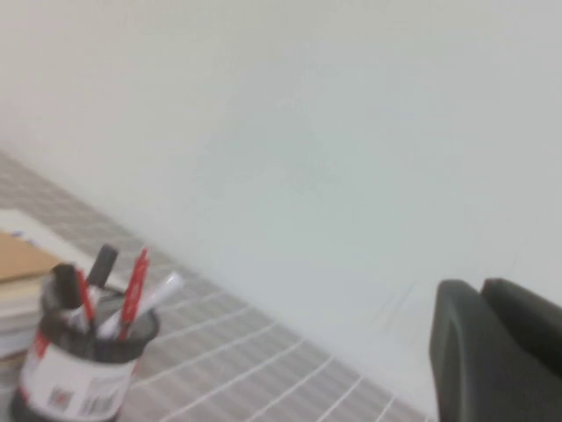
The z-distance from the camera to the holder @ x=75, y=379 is 39.1 cm.
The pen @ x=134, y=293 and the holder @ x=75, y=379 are 7.4 cm apart.
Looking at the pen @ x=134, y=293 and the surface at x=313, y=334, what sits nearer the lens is the pen @ x=134, y=293.
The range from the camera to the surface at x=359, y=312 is 68.9 cm.
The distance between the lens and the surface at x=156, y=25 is 79.6 cm.
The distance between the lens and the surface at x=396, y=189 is 65.8 cm.
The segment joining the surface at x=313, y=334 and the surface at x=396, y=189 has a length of 22.6 cm.
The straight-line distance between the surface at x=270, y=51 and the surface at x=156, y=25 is 19.7 cm.
